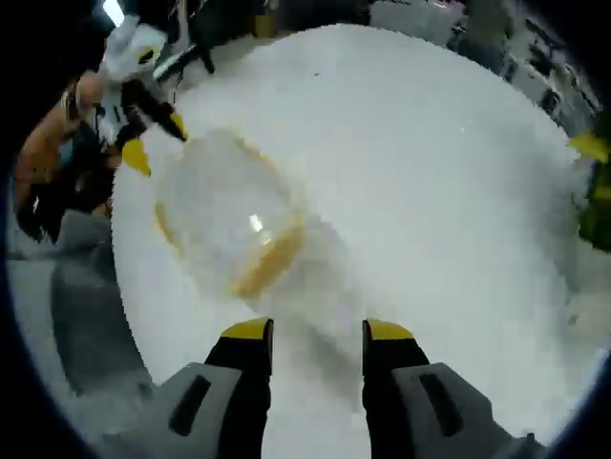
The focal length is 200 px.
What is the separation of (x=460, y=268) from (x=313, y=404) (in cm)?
20.5

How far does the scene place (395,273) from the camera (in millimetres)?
184

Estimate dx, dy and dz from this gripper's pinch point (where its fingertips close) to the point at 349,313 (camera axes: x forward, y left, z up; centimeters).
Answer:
(5.6, -2.5, -2.3)

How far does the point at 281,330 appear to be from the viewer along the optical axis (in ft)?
0.649

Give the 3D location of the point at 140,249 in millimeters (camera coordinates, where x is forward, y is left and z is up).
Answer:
(363, 426, -40)

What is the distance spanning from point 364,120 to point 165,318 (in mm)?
474

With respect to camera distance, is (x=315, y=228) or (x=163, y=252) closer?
(x=315, y=228)

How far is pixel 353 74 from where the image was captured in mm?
365

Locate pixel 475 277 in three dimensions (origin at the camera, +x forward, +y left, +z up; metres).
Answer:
(0.152, -0.165, -0.045)

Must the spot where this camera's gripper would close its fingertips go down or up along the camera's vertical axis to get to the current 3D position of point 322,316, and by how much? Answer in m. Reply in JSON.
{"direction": "down", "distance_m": 0.028}

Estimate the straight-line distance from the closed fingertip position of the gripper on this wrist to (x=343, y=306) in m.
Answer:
0.066

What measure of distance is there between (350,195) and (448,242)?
12.4 cm

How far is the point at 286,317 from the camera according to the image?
7.94 inches

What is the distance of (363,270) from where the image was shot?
0.197 metres

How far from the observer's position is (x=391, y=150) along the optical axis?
24.3cm

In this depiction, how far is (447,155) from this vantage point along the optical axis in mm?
216

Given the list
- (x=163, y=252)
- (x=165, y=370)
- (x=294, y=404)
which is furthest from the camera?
(x=163, y=252)

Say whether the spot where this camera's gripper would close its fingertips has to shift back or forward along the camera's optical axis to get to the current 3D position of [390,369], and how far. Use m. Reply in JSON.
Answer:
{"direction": "back", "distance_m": 0.066}

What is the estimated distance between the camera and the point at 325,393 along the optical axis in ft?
0.509

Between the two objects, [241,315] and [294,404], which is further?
[241,315]

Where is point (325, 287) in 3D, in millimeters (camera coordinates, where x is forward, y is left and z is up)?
(202, -12, -56)

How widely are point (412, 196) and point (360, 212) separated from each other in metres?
0.066

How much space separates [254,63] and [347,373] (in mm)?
1091

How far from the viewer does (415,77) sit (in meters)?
0.312

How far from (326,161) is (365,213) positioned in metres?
0.099

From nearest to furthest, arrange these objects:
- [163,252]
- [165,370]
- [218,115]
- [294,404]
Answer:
[294,404] < [165,370] < [163,252] < [218,115]

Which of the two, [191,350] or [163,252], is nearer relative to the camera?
[191,350]
